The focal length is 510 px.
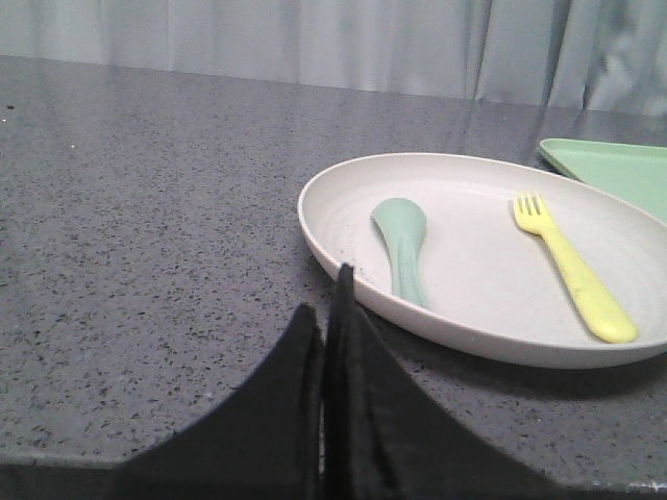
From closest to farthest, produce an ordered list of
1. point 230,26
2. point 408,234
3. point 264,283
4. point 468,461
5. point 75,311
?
point 468,461 < point 75,311 < point 264,283 < point 408,234 < point 230,26

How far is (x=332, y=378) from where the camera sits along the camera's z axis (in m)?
0.108

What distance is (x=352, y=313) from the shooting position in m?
0.111

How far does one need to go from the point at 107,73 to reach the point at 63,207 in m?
0.422

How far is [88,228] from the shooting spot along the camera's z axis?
12.06 inches

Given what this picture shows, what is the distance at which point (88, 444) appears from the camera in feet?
0.574

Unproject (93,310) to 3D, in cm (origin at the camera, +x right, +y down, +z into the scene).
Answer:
(-11.2, 3.9, 23.8)

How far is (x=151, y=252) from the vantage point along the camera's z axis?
11.37 inches

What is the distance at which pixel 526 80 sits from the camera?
743 millimetres

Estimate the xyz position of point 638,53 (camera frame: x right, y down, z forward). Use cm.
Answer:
(43.1, -24.6, 73.1)

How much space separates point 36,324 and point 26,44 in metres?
0.638

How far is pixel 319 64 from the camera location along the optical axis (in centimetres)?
73.1

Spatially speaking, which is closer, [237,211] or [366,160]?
[237,211]

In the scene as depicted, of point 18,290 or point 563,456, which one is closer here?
point 563,456

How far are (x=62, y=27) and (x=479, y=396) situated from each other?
2.417ft

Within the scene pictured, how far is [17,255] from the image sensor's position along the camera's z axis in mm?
273

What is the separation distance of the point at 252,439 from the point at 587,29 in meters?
0.799

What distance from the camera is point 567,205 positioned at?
1.213ft

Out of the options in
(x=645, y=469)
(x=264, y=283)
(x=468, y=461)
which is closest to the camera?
(x=468, y=461)

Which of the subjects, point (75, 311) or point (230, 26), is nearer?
point (75, 311)

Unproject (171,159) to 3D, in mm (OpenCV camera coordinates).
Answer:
(-134, -55, 421)

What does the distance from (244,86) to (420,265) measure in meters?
0.478

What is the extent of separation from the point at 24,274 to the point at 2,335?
0.162ft
